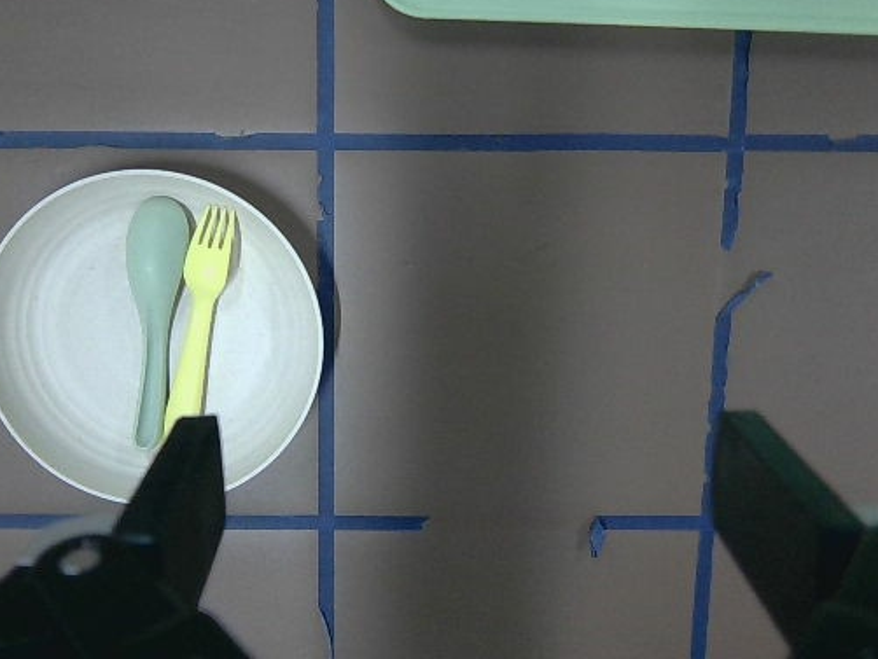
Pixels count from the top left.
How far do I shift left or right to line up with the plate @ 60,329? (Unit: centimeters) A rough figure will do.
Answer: 23 centimeters left, approximately.
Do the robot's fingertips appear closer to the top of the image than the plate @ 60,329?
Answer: No.
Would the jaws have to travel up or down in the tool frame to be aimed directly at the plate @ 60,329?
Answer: The gripper should go down.
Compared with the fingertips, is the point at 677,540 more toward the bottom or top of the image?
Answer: The point at 677,540 is nearer the bottom of the image than the fingertips.
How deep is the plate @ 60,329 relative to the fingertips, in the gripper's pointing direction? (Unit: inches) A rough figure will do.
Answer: The plate @ 60,329: 12 inches.
